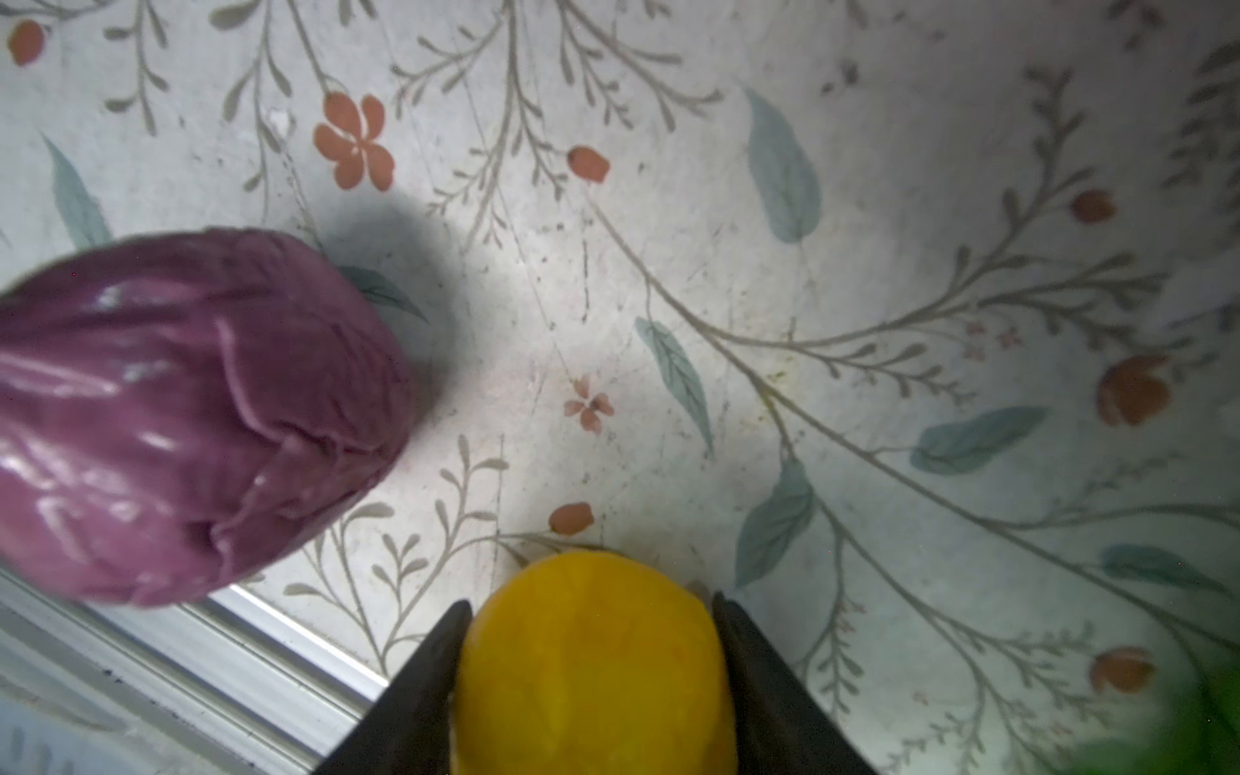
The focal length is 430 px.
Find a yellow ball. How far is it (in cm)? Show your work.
Pixel: (591, 673)
Edge pixels: (460, 663), (724, 663)
Size in the image = 724 - 460 = 264 px
Physical size ~ 4.8 cm
Distance = focal length * physical size / size in the image = 430 * 4.8 / 264 = 7.8 cm
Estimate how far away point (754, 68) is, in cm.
7.6
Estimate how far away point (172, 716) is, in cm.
13.8
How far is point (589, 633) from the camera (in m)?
0.076
